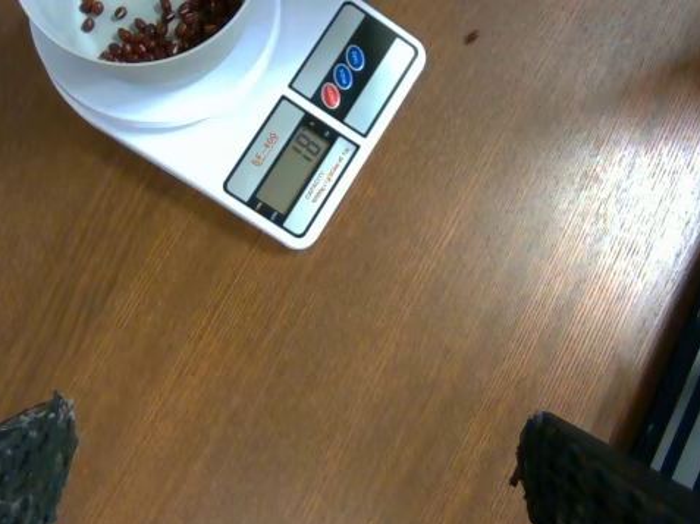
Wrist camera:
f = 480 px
State the gripper-frame displacement from the fingertips to the bowl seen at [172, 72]. (in millimetres)
Answer:
65 mm to the left, 55 mm up, 181 mm forward
How much left-right adjustment before the fingers are lined up with the scale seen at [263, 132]? (in millimetres)
Answer:
24 mm to the left
Determine the axial distance between the fingertips and the scale. (in millimetres)
Answer:
~214 mm
